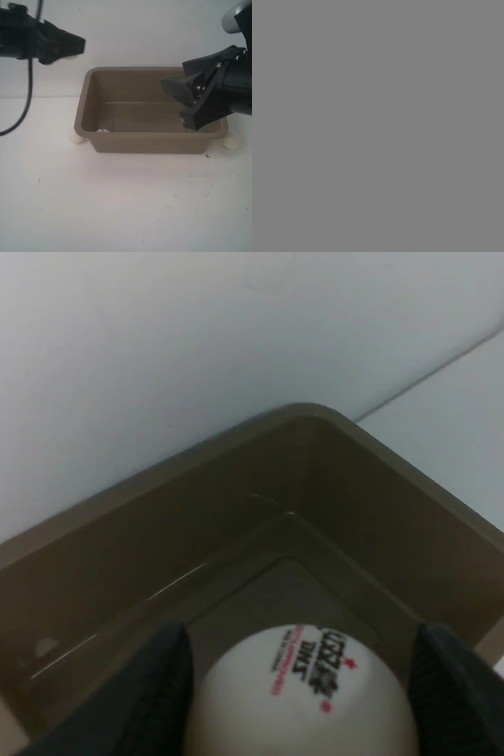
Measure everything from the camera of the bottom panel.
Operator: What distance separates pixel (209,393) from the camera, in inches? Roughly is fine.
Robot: 16 inches
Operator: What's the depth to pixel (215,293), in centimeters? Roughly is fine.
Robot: 36 centimeters
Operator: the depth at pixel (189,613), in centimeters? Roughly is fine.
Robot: 44 centimeters
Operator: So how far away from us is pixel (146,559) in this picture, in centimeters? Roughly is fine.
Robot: 43 centimeters
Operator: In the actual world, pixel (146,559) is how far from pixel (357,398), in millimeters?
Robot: 279 millimeters
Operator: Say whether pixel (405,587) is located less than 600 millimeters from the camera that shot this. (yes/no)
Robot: yes
